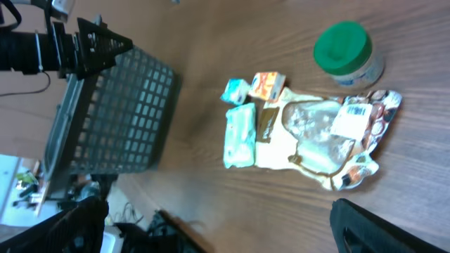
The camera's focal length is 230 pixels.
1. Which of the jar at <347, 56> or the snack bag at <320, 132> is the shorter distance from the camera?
The jar, by the look of it.
